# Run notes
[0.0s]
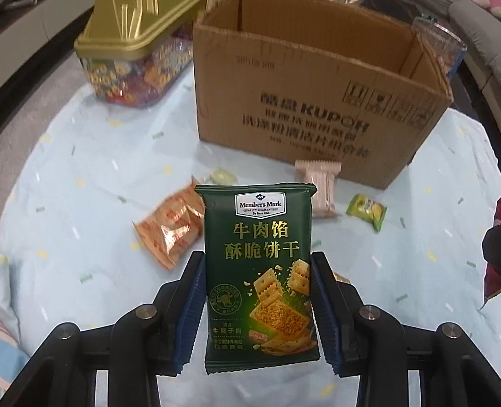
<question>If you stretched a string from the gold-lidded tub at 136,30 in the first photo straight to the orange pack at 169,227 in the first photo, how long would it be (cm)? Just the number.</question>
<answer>23</answer>
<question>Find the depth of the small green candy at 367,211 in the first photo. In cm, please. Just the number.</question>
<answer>29</answer>
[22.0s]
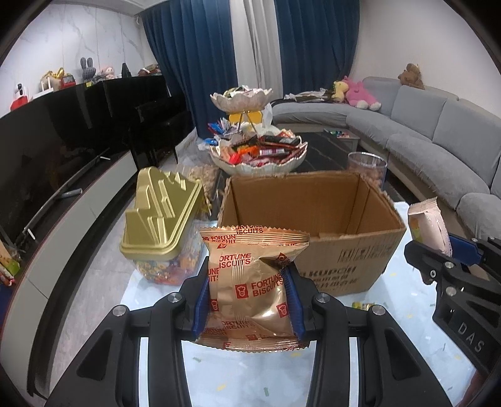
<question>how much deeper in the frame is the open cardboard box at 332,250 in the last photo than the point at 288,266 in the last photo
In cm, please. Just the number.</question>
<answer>9</answer>
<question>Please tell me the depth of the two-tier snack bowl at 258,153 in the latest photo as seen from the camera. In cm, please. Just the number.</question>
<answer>49</answer>
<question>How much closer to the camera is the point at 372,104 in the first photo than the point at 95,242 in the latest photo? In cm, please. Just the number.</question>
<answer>78</answer>
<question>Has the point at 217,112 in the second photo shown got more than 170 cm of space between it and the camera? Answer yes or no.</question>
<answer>yes</answer>
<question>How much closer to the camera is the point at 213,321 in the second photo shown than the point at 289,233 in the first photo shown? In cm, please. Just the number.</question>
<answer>3</answer>
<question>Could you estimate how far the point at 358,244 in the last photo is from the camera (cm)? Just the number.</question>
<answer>19</answer>
